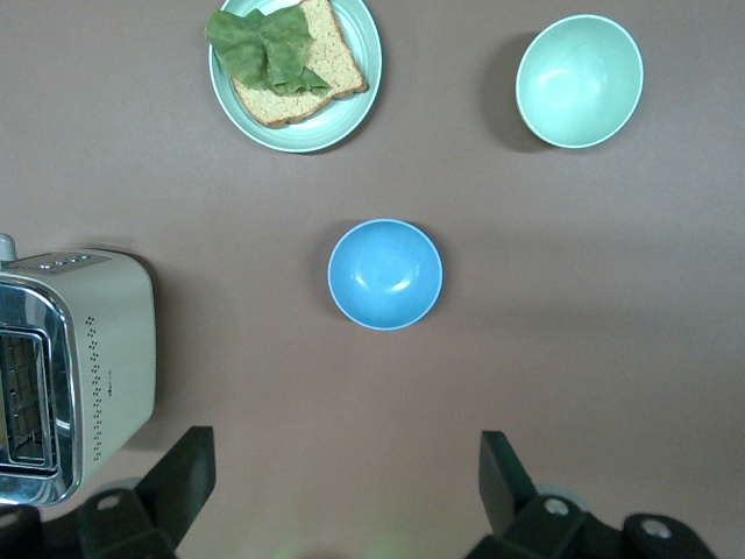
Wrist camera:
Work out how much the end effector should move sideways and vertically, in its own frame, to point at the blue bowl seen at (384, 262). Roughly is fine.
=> Go 1 in right and 2 in up.
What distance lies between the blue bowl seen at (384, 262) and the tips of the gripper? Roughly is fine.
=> Looks like 17 in.
